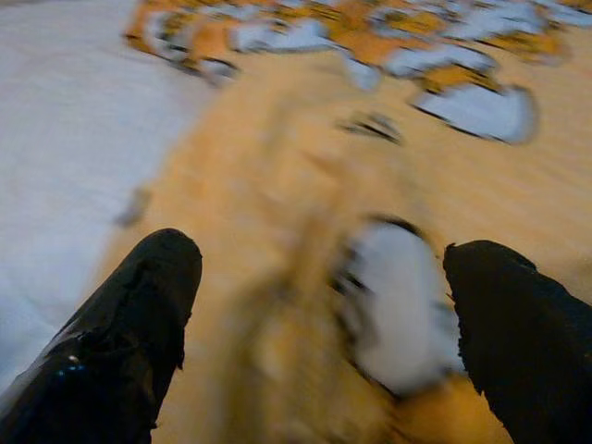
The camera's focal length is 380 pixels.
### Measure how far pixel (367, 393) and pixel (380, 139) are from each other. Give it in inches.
approx. 7.2 inches

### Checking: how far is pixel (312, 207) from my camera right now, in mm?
approx. 252 millimetres

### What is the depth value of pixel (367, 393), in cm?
approx. 24.2 centimetres

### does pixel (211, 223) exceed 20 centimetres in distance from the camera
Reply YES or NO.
YES

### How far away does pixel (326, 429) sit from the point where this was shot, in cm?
approx. 23.8 centimetres

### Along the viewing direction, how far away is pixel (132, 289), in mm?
approx. 72 millimetres

